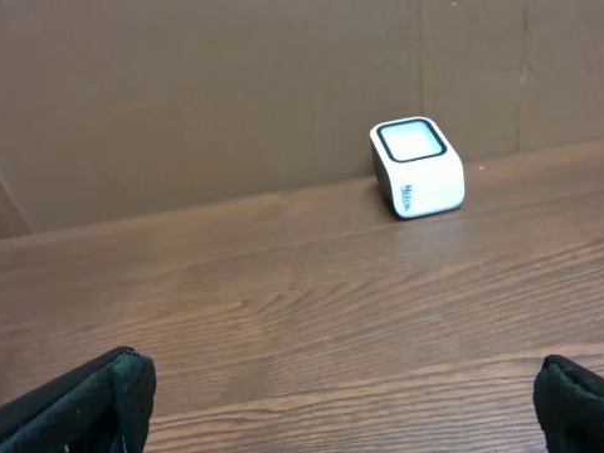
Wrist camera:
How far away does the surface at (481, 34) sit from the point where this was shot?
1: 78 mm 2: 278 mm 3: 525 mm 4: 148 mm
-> 3
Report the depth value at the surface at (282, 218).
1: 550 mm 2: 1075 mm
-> 1
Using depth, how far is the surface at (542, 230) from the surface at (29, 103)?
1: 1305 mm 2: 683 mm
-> 2
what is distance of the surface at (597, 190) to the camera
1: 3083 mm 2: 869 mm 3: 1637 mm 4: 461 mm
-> 4
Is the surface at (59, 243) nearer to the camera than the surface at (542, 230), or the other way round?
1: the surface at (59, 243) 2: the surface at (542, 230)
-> 2
